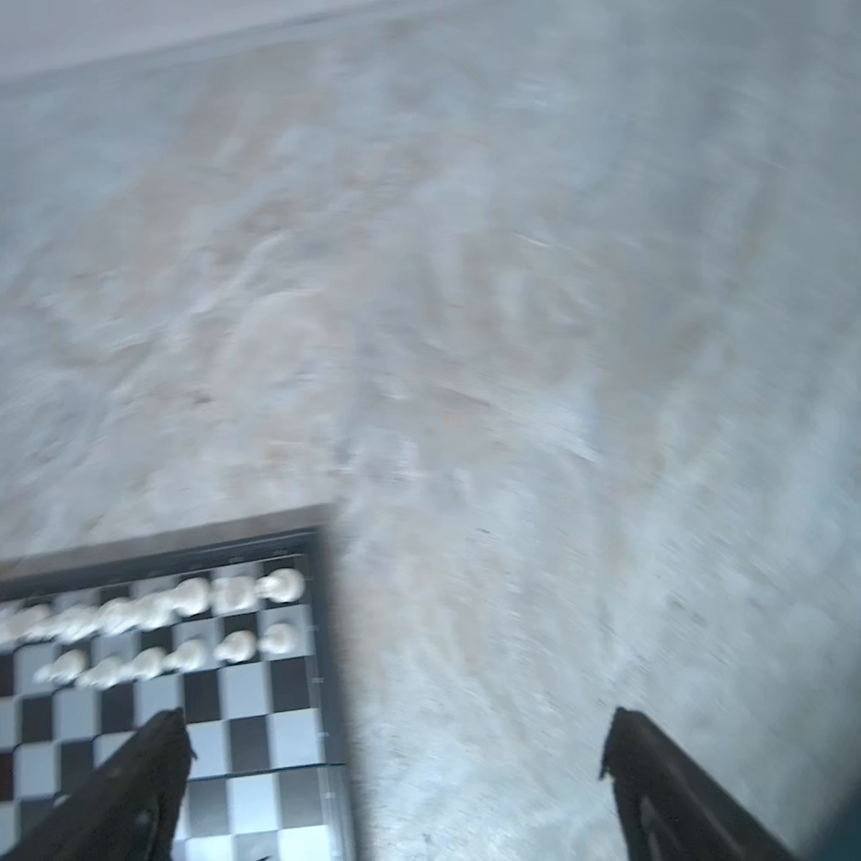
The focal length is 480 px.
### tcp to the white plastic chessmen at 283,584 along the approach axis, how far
16.4 centimeters in the pointing direction.

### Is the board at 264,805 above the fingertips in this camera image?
No.

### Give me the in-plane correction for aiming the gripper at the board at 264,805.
Go 7.0 centimeters to the left and 19.3 centimeters down.

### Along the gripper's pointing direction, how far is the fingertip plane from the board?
About 10.0 centimeters, forward only.

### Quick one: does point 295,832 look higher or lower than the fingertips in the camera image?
In the camera image, point 295,832 appears lower than the fingertips.

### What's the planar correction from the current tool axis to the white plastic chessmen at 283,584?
Aligning the claw with the white plastic chessmen at 283,584 in the tool frame takes 6.3 centimeters to the left and 10.0 centimeters down.

